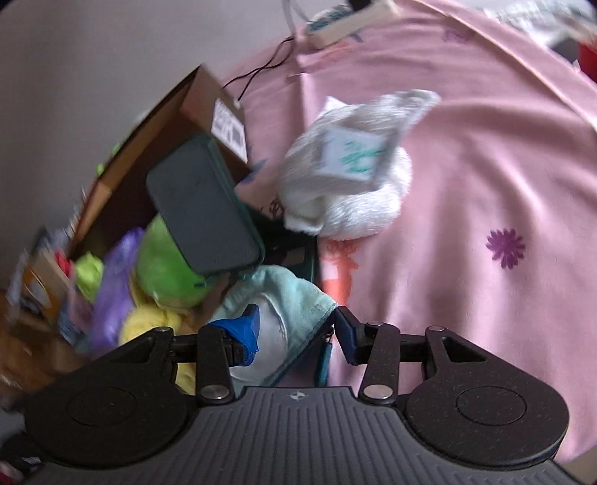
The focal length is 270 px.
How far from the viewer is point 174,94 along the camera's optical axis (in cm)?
38.5

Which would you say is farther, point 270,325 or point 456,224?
point 456,224

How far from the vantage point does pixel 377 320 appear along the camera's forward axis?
0.162m

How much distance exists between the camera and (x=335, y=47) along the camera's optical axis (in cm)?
36.9

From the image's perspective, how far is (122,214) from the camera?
291 mm

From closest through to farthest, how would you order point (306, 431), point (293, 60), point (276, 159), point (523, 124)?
point (306, 431) → point (523, 124) → point (276, 159) → point (293, 60)

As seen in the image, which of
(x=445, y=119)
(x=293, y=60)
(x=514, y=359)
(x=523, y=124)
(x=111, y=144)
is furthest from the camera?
(x=111, y=144)

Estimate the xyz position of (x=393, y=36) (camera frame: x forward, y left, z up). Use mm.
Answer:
(300, -136, 294)

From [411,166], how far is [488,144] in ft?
0.217

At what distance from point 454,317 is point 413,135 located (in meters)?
0.152

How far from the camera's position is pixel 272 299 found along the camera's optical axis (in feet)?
0.429

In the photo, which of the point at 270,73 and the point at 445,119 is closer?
the point at 445,119

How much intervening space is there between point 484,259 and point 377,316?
7.5cm

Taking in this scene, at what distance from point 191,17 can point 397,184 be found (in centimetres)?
65.6

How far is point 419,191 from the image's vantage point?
18.5 cm

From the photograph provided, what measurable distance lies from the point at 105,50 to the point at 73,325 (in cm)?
82.3

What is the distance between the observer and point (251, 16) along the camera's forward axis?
1.600 feet

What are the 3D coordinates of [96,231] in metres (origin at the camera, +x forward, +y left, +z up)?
(0.296, 0.267, 0.015)

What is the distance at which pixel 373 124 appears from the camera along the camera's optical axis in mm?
112

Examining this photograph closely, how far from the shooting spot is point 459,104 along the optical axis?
0.633 ft

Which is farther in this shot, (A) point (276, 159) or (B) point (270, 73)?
(B) point (270, 73)

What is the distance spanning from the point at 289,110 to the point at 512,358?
35.5 cm

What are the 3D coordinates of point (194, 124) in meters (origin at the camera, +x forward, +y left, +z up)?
(0.253, 0.106, 0.121)
